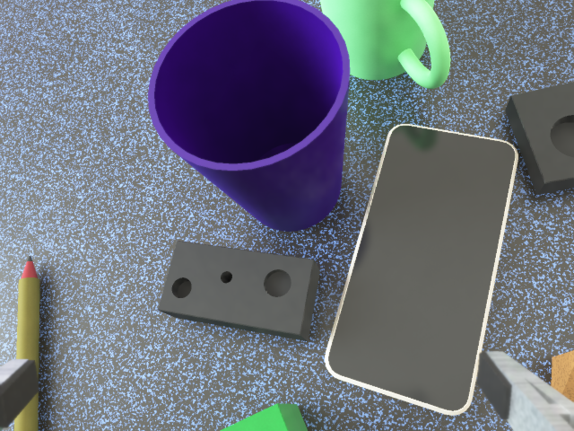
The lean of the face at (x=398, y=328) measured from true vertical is 90°.
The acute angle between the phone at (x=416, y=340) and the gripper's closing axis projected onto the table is 71°.
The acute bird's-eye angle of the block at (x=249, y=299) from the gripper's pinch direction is 12°.
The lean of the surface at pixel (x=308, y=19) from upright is 7°.
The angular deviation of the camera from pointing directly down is 24°.
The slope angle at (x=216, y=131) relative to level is 83°.
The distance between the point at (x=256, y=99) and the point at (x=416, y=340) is 6 inches.
